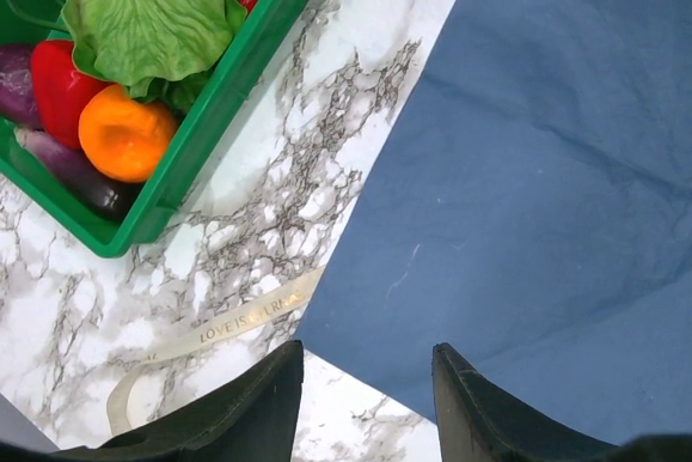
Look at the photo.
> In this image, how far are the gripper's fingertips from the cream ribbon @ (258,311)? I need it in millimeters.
roughly 320 mm
